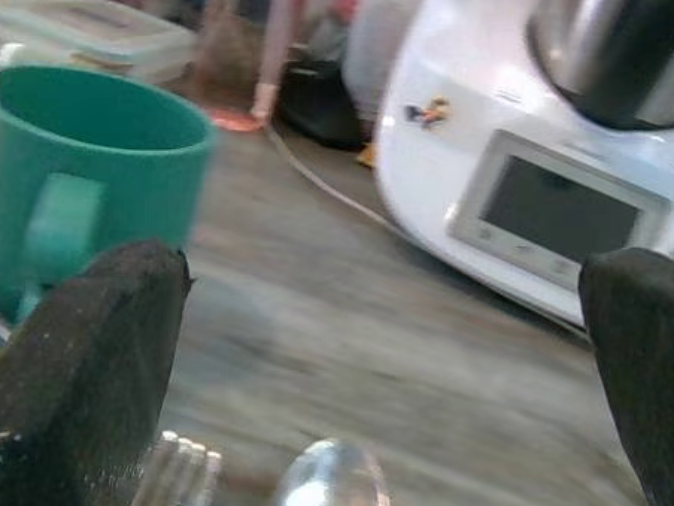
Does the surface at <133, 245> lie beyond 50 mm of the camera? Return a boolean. True
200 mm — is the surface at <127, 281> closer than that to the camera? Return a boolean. True
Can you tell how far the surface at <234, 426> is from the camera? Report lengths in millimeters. Roughly 236 mm
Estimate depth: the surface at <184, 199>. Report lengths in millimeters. Roughly 199 mm
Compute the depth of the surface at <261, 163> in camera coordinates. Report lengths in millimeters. Roughly 469 mm
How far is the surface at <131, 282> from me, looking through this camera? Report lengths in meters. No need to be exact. Roughly 0.08 m
